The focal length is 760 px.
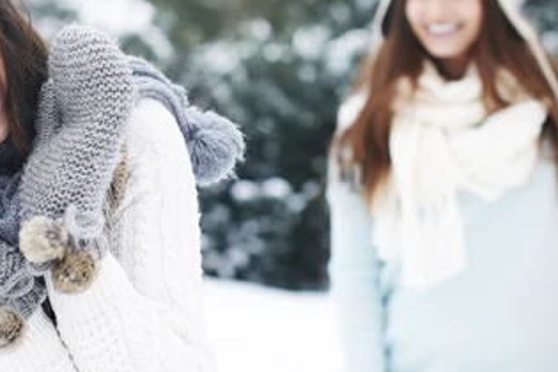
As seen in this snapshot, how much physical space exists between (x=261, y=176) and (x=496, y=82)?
10.9ft

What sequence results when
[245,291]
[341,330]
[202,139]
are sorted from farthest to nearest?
[245,291] > [341,330] > [202,139]

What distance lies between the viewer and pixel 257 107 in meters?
5.19

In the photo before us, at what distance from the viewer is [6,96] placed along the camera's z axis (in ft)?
4.19

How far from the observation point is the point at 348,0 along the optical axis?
637cm

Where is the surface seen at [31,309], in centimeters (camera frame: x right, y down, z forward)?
(-38, 19, 113)

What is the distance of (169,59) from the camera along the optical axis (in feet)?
18.7

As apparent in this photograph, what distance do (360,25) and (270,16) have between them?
80.5 inches

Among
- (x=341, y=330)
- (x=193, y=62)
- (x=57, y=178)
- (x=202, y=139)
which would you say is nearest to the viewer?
(x=57, y=178)

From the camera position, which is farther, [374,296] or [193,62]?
[193,62]

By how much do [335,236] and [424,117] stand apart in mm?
365

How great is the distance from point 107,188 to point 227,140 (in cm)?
37

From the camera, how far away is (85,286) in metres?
1.09

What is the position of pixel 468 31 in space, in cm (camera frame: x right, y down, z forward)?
(45, -38, 190)

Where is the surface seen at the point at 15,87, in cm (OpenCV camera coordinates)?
(-46, -17, 129)

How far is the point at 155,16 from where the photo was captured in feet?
23.1

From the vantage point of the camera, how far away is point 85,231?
1.09m

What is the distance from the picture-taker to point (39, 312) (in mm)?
1150

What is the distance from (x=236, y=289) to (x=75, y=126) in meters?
3.70

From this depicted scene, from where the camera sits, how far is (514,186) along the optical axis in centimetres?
182

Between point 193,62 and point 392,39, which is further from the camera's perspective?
point 193,62

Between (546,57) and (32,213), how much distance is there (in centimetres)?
140

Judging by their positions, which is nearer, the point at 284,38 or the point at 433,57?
the point at 433,57
